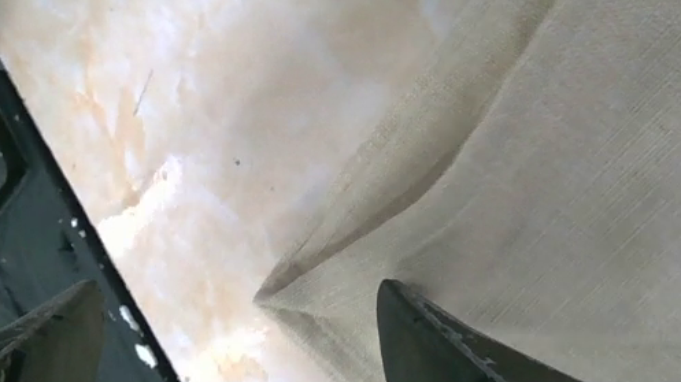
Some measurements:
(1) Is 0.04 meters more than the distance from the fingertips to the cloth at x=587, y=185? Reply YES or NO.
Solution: NO
